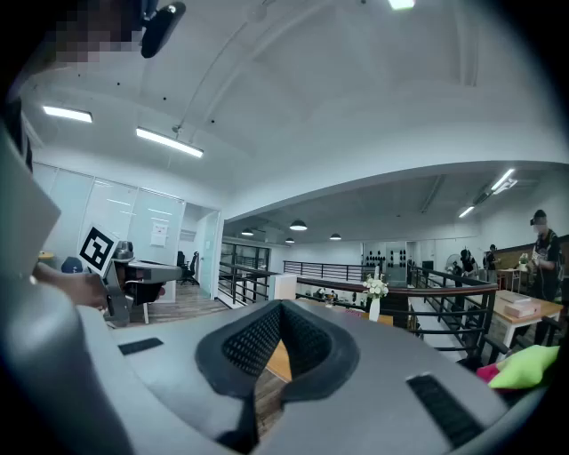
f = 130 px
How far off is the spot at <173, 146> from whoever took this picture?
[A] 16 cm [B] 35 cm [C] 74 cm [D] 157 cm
D
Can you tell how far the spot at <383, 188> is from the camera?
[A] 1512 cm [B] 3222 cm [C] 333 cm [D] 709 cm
C
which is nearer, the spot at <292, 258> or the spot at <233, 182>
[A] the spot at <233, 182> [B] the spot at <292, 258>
A
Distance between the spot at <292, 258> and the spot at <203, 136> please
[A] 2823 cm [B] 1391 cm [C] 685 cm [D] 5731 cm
C
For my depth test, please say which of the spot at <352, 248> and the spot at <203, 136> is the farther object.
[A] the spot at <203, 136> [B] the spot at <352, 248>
B
